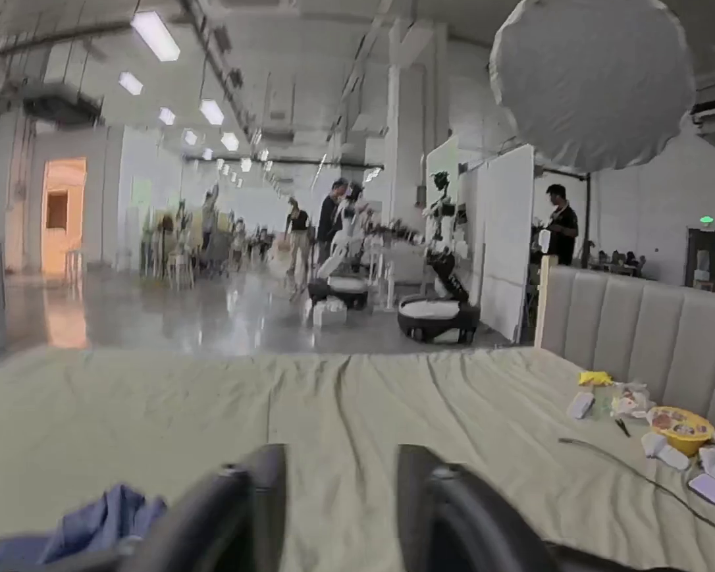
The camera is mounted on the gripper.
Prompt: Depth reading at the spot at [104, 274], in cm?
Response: 571 centimetres.

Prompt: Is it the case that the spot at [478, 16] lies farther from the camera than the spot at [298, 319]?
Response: Yes.

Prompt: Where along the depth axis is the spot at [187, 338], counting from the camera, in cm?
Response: 302 centimetres.

